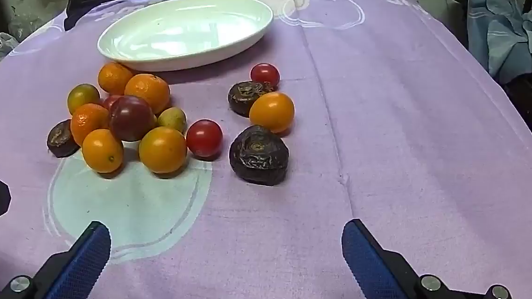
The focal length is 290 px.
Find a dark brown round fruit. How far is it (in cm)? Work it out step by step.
Location: (131, 120)
Edge pixels: (113, 134), (147, 102)
Span in pixels = √((147 − 113)² + (134 − 102)²) = 47 px
Actual span ≈ 3.7 cm
Distance from the camera = focal length × actual span / span in pixels = 290 × 3.7 / 47 = 22.8 cm
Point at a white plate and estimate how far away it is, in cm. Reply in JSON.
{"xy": [191, 31], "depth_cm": 41.8}
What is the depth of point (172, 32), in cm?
42.5
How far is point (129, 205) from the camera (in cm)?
21.0
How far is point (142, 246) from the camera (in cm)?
18.4
